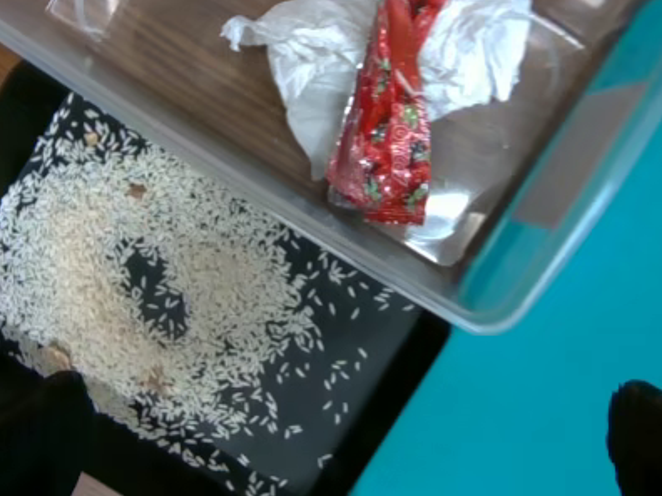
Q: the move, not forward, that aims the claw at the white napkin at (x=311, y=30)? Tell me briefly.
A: 2.0 centimetres left and 3.5 centimetres up, then it's aligned.
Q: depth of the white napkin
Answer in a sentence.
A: The depth is 26.4 centimetres.
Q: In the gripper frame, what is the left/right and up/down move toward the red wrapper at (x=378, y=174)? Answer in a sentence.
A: The alignment correction needed for the red wrapper at (x=378, y=174) in the gripper's frame is 1.3 centimetres right and 3.3 centimetres down.
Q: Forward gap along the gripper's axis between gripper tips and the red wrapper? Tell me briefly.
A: 18.6 centimetres ahead.
